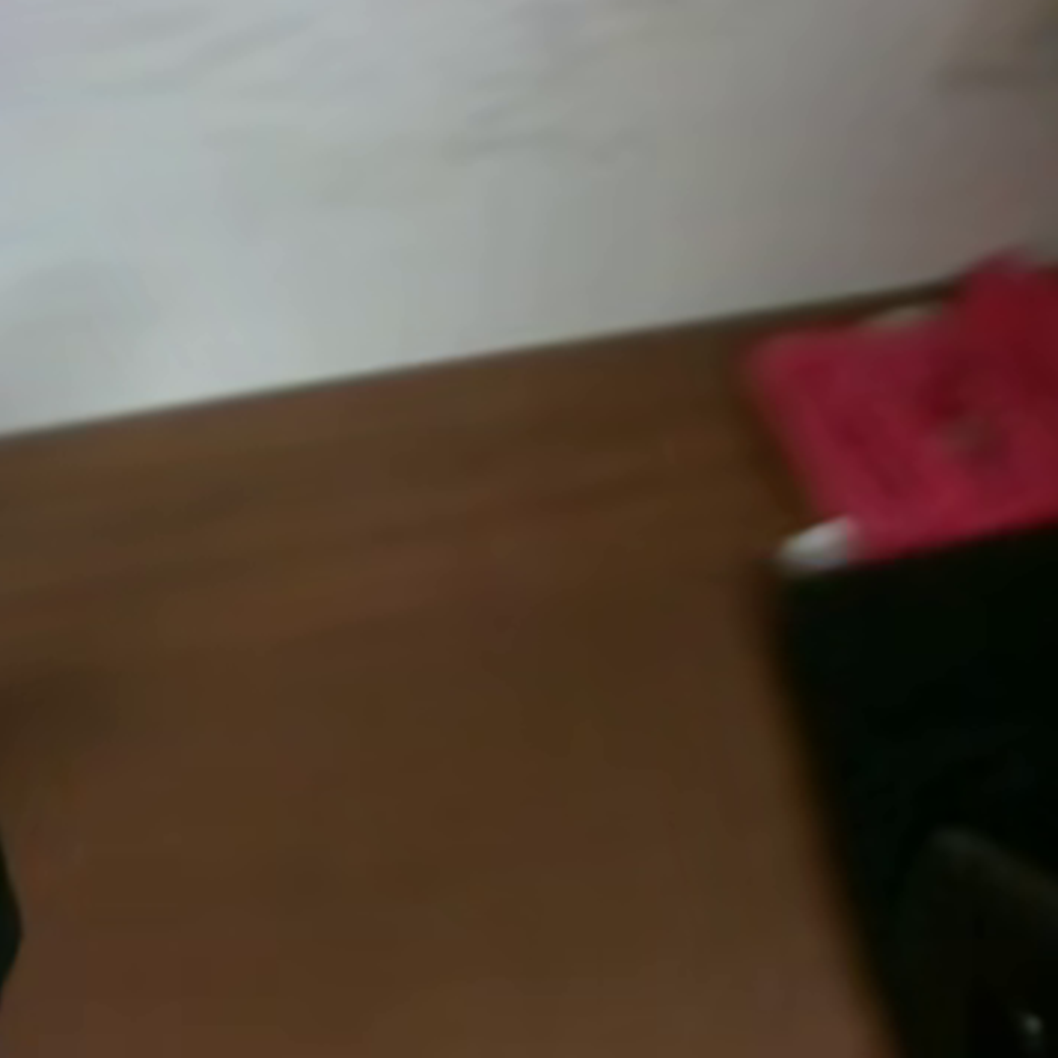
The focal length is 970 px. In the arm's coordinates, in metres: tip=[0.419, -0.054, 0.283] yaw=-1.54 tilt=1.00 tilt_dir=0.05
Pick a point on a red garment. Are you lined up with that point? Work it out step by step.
Red garment: at (964, 423)
Going straight down, the gripper lands: below the picture
Offset right in the picture ~ 0.230 m
Offset up in the picture ~ 0.264 m
Picture right, in the arm's axes = (cos(yaw), sin(yaw)) = (cos(-1.54), sin(-1.54)) = (0.031, -1.000)
Picture up, in the arm's axes = (-sin(yaw), cos(yaw)) = (1.000, 0.031)
Move = offset right * picture right + offset up * picture up = 0.230 * (0.031, -1.000) + 0.264 * (1.000, 0.031) = (0.271, -0.222) m
Target = tip + move = (0.419, -0.054) + (0.271, -0.222) = (0.690, -0.276) m
Distance to move = sqrt(0.271**2 + (-0.222)**2) = 0.350 m
Lined up (within 0.02 m)? 0.350 >= 0.02, so no
